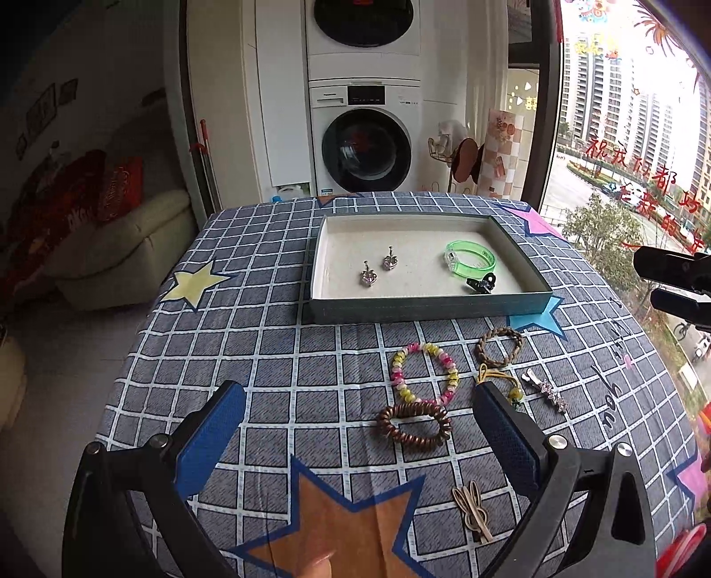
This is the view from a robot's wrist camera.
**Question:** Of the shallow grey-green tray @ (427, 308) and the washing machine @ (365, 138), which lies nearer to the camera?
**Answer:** shallow grey-green tray

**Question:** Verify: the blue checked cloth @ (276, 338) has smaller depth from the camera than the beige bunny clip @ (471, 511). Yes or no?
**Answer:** No

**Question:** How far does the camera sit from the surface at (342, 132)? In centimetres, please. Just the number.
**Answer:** 124.6

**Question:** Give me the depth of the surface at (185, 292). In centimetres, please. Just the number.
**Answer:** 35.4

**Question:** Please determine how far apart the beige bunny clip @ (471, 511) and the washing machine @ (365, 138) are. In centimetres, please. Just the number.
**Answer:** 149.3

